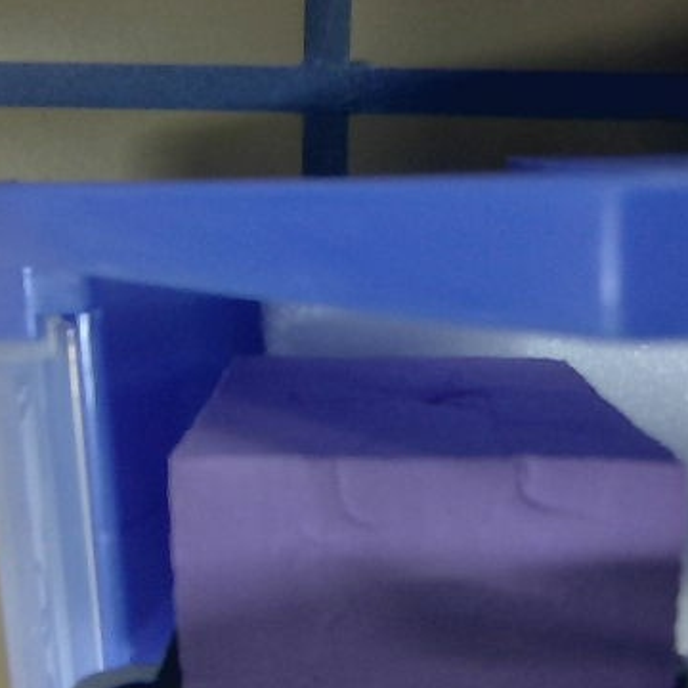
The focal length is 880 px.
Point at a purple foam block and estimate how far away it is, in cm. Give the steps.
Location: (429, 549)
Edge pixels: (172, 553), (679, 553)
Size in the image = 679 - 172 = 507 px
Physical size ≈ 5.4 cm
Distance from the camera = focal length · physical size / size in the image = 880 · 5.4 / 507 = 9.4 cm
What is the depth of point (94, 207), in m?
0.11
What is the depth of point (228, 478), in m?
0.09
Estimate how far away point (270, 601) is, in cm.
9.6
